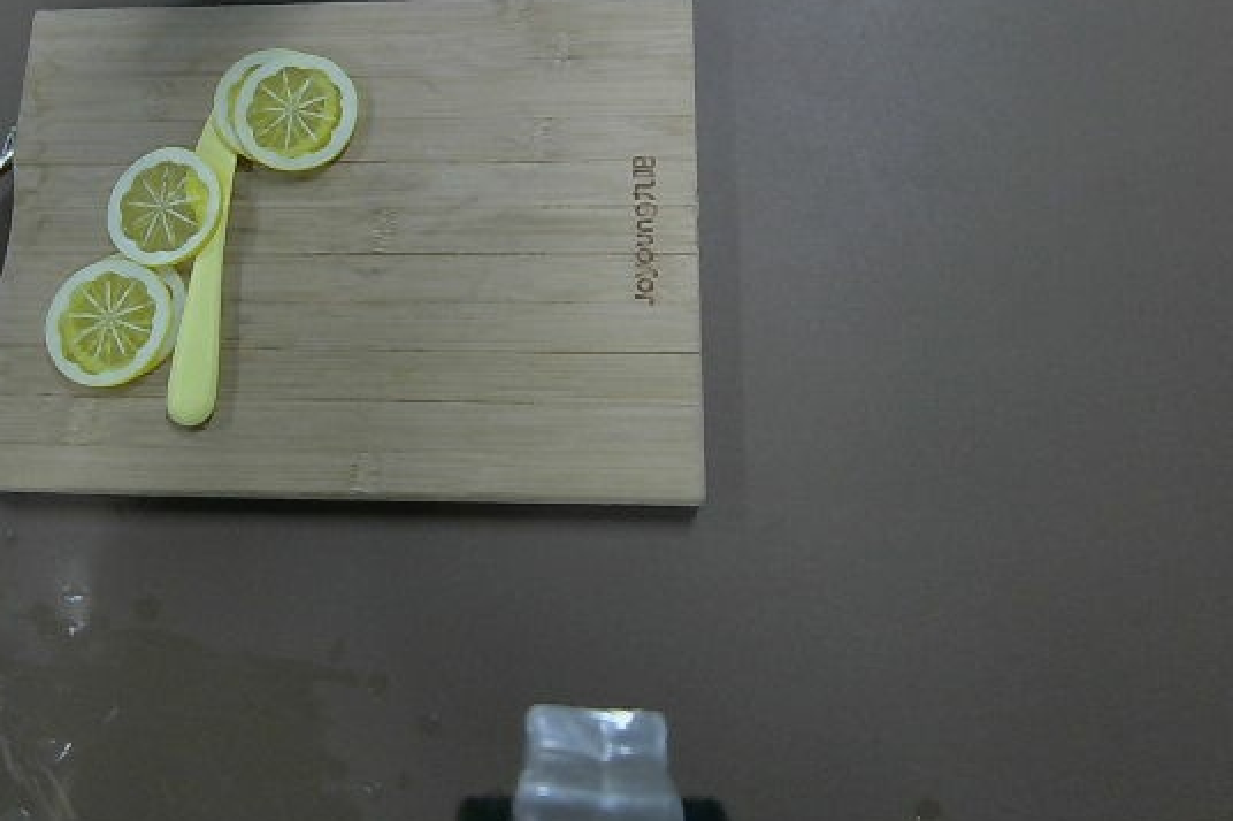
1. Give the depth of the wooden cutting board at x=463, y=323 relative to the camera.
Its depth is about 18.6 inches.
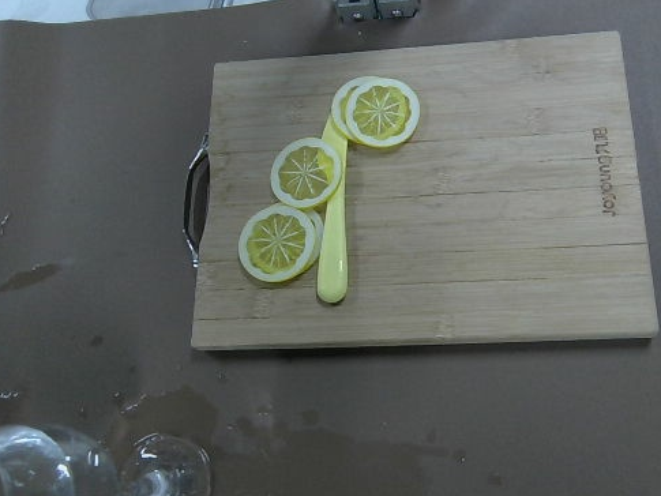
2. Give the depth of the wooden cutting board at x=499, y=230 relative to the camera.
Its depth is about 17.9 inches.
